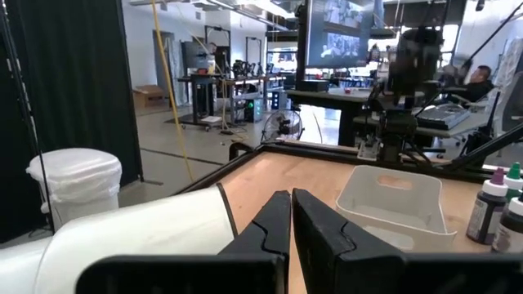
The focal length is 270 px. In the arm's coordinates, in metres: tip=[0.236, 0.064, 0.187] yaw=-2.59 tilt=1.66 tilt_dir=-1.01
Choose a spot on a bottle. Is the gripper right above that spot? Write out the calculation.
Bottle: pixel (491, 200)
Where the gripper would land: below the picture
Gap right in the picture ≈ 0.325 m
Gap up in the picture ≈ 0.251 m
Picture right, in the arm's axes = (cos(yaw), sin(yaw)) = (cos(-2.59), sin(-2.59)) = (-0.852, -0.524)
Picture up, in the arm's axes = (-sin(yaw), cos(yaw)) = (0.524, -0.852)
Move = gap right × picture right + gap up × picture up = 0.325 × (-0.852, -0.524) + 0.251 × (0.524, -0.852) = (-0.145, -0.384) m
New position = tip + move = (0.236, 0.064) + (-0.145, -0.384) = (0.091, -0.320) m
Length of the move = √((-0.145)² + (-0.384)²) = 0.410 m
Lined up (within 0.02 m)? 0.410 ≥ 0.02, so no
